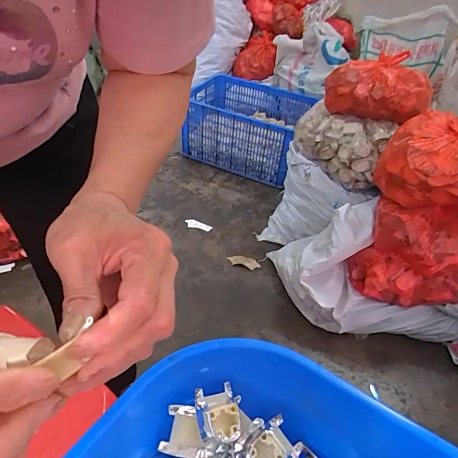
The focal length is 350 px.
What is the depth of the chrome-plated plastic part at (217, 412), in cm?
32.4
